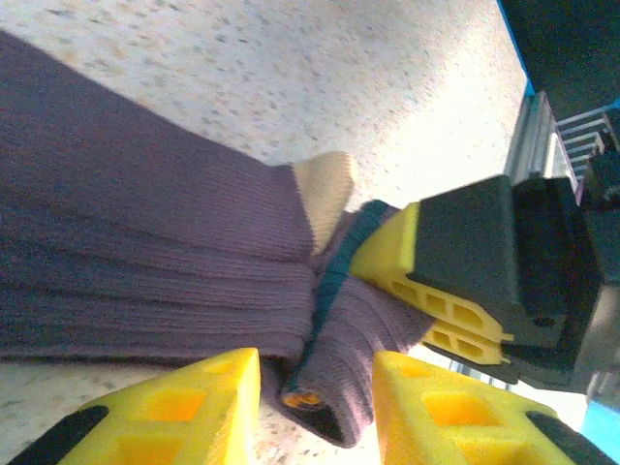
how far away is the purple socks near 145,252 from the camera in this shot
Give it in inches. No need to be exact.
5 in.

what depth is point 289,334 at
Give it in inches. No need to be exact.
5 in.

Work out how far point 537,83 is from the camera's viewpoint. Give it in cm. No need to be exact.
59 cm.

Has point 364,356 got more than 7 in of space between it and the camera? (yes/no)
No.

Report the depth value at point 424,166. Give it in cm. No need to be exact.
27 cm.

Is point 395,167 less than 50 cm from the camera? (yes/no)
Yes.

